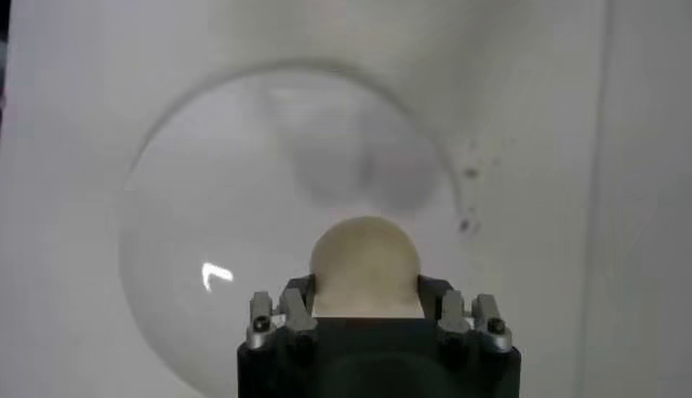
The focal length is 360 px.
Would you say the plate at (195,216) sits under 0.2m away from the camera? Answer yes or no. no
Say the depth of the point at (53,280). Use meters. about 0.312m
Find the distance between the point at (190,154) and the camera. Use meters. about 0.310m
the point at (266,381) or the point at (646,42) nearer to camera the point at (266,381)
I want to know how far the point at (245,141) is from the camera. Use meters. about 0.322m
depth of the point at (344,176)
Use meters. about 0.339m
